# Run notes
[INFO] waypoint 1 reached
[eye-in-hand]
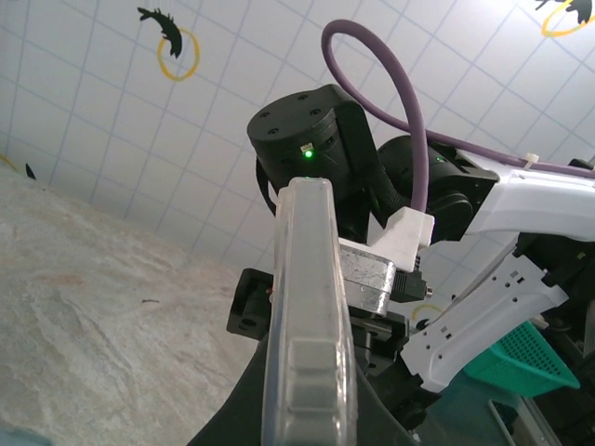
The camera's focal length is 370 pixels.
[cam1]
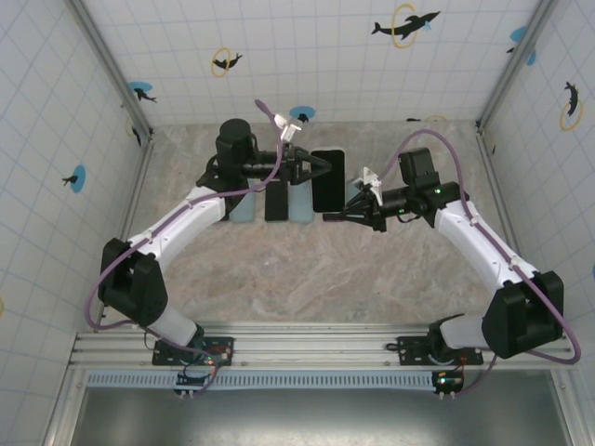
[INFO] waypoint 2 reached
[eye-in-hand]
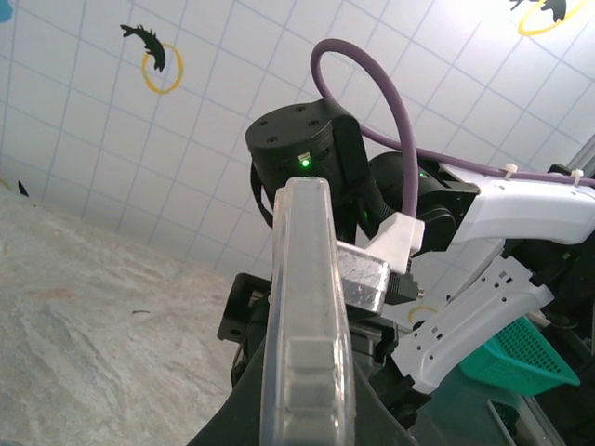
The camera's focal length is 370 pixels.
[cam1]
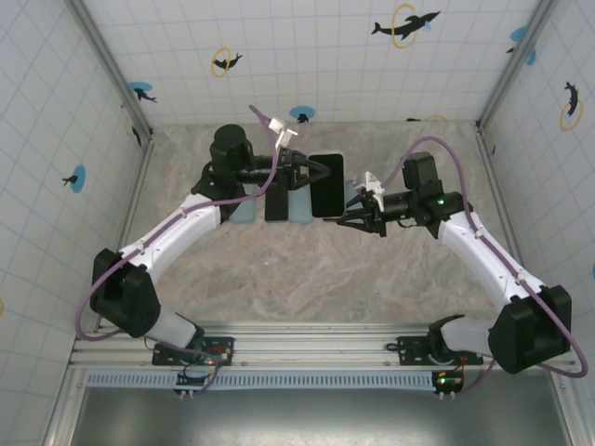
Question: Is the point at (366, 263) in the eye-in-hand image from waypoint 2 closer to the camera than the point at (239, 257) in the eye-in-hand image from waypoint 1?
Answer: Yep.

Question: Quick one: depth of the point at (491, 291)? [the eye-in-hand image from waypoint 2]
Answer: Around 17 inches.

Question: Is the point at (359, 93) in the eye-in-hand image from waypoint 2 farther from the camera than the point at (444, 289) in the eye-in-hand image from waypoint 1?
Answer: Nope.

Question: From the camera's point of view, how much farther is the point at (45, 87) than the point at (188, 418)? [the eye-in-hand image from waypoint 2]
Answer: Around 7 inches.

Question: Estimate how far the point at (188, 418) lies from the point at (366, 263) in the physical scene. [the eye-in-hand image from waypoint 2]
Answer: Around 15 inches.

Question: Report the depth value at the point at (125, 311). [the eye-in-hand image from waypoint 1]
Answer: Around 20 inches.

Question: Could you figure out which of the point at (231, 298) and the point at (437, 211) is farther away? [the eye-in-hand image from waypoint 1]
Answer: The point at (231, 298).

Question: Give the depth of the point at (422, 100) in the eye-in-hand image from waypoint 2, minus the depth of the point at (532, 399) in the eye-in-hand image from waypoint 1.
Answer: -9 inches.

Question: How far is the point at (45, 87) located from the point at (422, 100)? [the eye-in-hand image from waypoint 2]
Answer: Around 26 inches.

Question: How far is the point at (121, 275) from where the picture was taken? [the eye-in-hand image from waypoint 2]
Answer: Around 23 inches.

